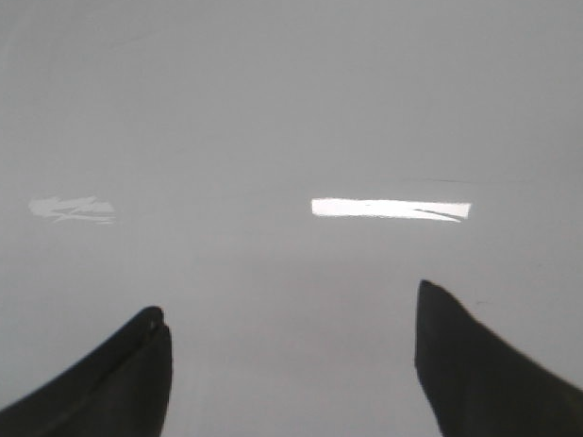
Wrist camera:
Operator: How far is the surface at (162,159) from me, looking through this camera, in m?
Robot: about 0.421 metres
Operator: How far away does the surface at (141,33) sit from the point where this was shot, in m?
Robot: about 0.425 metres
Operator: Range to the surface at (347,174), in m?
Robot: about 0.400 metres
Operator: How far back from the lens is the surface at (201,67), in m?
Robot: about 0.418 metres
Operator: How far is the surface at (408,92) from me, looking through this camera, in m?
Robot: about 0.394 metres
Operator: What's the z-distance of the surface at (91,75) from the camera, in m?
Robot: about 0.431 metres
Operator: The surface at (95,290) closer than 0.58 metres to the lens? Reply YES or NO.
Robot: YES
Operator: dist the surface at (141,33) to the surface at (201,67), in m?
Robot: about 0.066 metres
